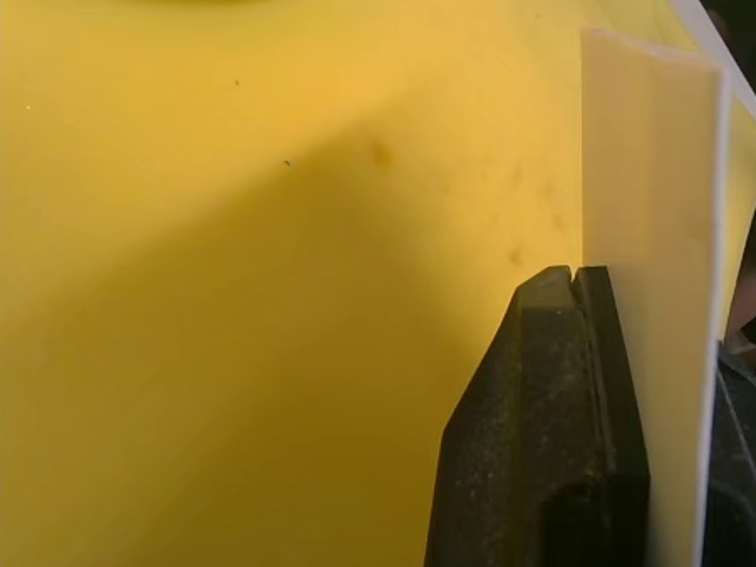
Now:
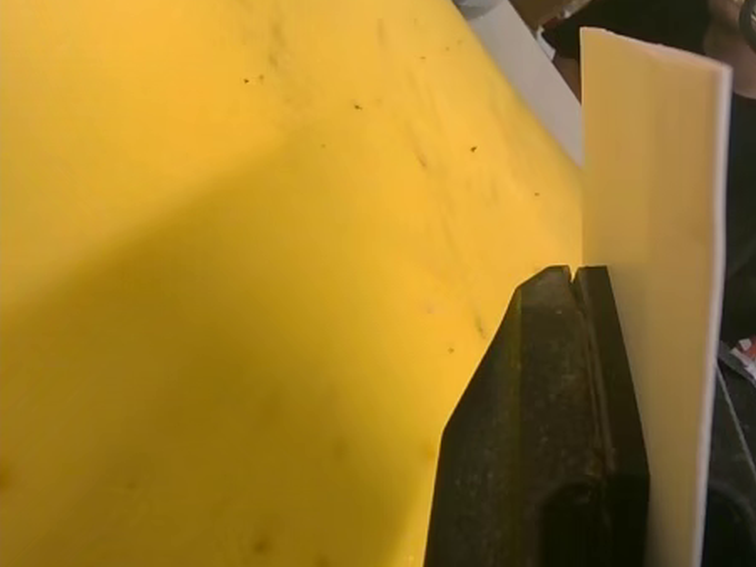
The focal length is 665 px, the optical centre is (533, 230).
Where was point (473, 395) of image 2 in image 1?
on the gripper
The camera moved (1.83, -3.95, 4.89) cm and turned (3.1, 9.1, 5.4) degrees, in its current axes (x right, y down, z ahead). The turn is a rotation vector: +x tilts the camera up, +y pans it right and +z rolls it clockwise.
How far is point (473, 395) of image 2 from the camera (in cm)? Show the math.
In image 1: it moves with the camera, so can't triangulate
Depth ≈ 6.8 cm
